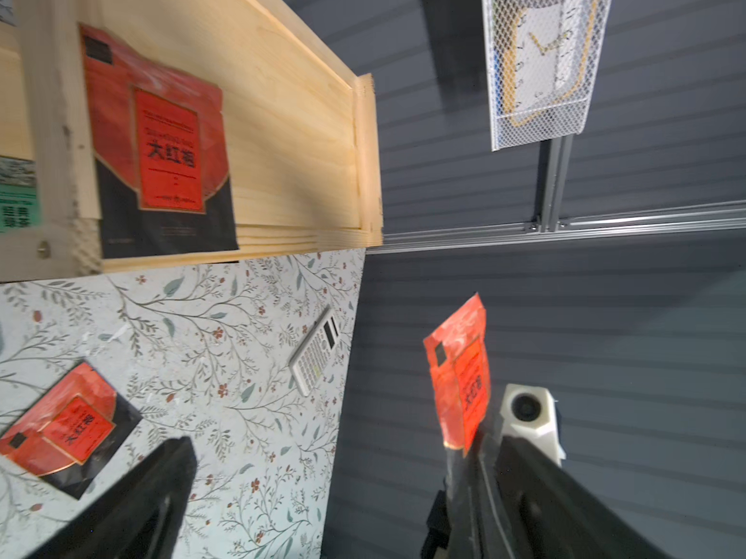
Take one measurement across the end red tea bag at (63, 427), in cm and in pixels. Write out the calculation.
Physical size ≈ 8.6 cm
Edge pixels: (36, 402), (104, 465)
Size in pixels = √((104 - 36)² + (465 - 402)²) = 93 px
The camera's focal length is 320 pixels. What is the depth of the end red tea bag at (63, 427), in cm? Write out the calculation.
Depth = focal length · physical size / size in pixels = 320 · 8.6 / 93 = 29.6 cm
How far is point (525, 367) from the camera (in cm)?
67.6
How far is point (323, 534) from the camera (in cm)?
71.2
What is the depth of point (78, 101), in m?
0.113
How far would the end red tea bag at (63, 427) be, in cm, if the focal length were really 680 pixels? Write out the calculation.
Depth = focal length · physical size / size in pixels = 680 · 8.6 / 93 = 62.9 cm
